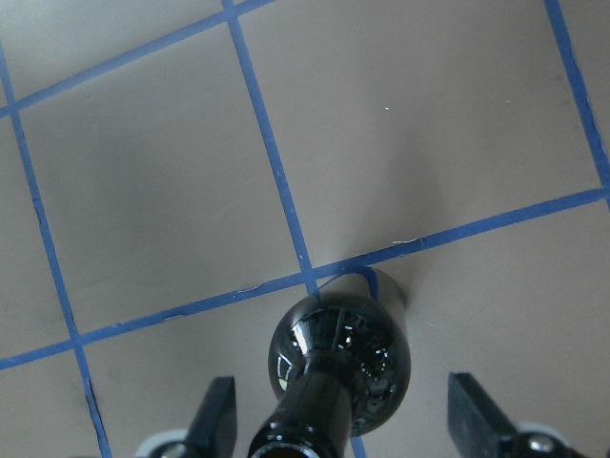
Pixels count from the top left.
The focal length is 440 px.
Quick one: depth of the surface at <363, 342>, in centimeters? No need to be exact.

21 cm

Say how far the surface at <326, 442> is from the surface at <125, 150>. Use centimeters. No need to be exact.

36 cm

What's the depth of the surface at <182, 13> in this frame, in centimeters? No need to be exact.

40 cm

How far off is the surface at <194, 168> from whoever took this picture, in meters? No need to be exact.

0.40 m

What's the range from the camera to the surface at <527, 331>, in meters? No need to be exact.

0.35 m

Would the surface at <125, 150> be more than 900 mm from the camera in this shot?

No

